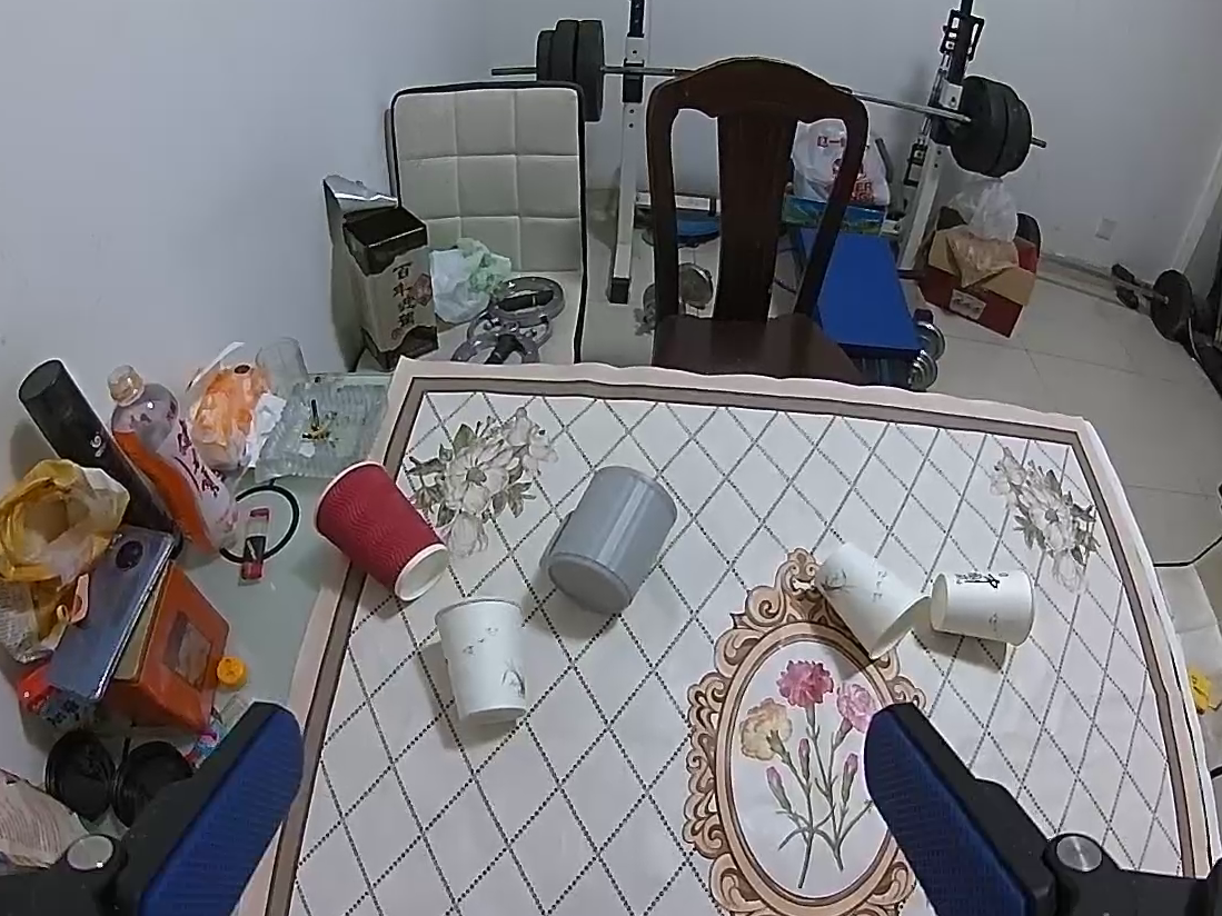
If the aim is to nudge the red cup at column 367, row 518 so it ends up nearer the grey cup at column 603, row 553, should the gripper contact the red cup at column 367, row 518 on its right or left side from the camera's perspective?

left

Swinging the camera left or right would put the orange box at column 164, row 678 closer to the centre of view. Which is it?

left

Does the orange box at column 164, row 678 lie within pixel columns 0 to width / 2?

yes

From the viewpoint of someone looking back toward the camera, is the red cup at column 367, row 518 right of the grey cup at column 603, row 553?

yes

